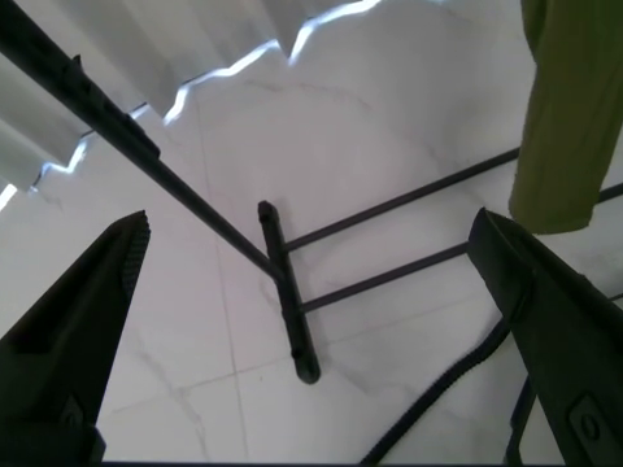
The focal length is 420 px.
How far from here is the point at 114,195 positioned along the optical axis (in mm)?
1163

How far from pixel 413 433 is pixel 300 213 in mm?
484

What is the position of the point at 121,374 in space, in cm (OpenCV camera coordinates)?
(-42.0, 31.2, 89.6)

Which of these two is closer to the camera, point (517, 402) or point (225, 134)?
point (517, 402)

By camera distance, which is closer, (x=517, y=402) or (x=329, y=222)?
(x=517, y=402)

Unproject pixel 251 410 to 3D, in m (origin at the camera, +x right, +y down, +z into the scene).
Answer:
(-0.114, 0.332, 0.781)

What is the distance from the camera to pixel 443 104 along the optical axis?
3.129ft

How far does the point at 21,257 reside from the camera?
1.177m

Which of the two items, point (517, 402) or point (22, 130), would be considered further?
point (22, 130)

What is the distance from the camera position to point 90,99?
16.10 inches

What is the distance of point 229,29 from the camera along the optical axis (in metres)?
1.125

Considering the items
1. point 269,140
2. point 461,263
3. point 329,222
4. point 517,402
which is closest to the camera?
point 517,402

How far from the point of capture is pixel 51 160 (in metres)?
1.257

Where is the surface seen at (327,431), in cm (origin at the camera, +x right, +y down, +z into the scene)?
(2.7, 34.1, 72.8)

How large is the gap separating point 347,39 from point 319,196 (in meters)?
0.476

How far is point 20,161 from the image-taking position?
1237 millimetres

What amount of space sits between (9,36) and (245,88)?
876 millimetres

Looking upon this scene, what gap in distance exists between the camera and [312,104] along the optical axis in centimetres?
107.6

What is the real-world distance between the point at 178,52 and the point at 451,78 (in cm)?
72.1

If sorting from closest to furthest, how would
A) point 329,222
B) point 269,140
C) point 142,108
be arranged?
point 329,222 < point 269,140 < point 142,108

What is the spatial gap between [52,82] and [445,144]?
745 mm

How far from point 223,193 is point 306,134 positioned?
0.252m

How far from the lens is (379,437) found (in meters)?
0.701
